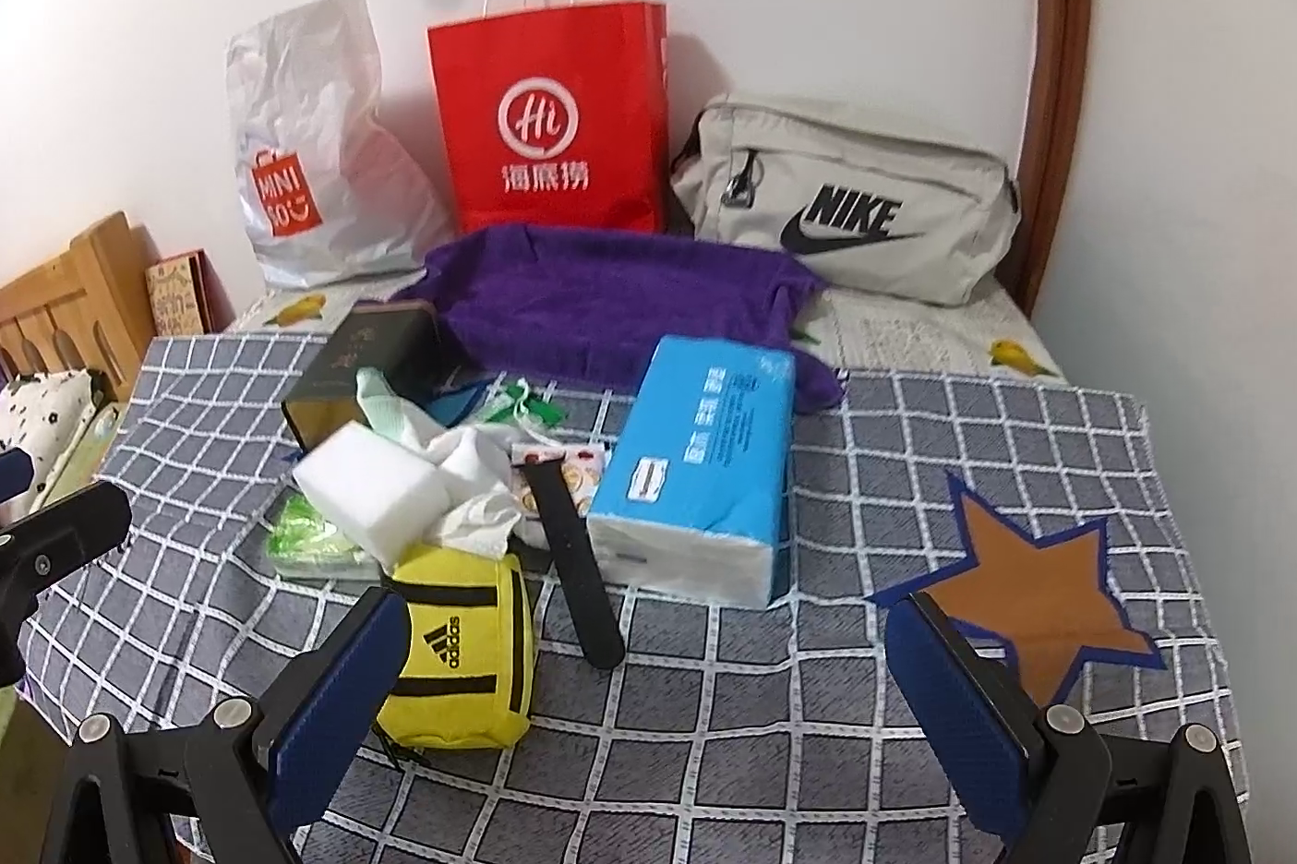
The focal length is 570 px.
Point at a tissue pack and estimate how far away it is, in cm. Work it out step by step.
Position in the image: (700, 469)
Endpoints: (608, 464), (786, 477)
Apparent size = sqrt((786 - 608)^2 + (477 - 464)^2) = 178 px
True size ≈ 8.8 cm
Depth = focal length * true size / apparent size = 570 * 8.8 / 178 = 28.2 cm
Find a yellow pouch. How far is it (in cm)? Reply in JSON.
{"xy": [464, 666], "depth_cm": 23.7}
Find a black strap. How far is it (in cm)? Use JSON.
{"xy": [570, 552], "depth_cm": 28.9}
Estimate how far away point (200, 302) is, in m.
0.74
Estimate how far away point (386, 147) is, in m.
0.51
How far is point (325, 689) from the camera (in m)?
0.07
